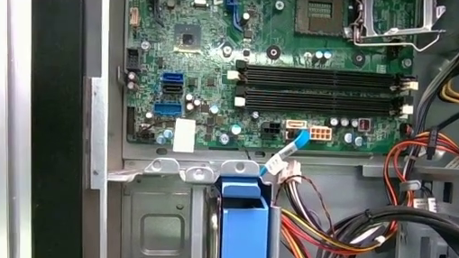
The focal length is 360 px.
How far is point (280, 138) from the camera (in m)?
0.299
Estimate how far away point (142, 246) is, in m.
0.307
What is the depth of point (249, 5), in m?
0.291
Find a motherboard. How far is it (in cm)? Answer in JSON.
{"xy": [240, 48], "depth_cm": 29.2}
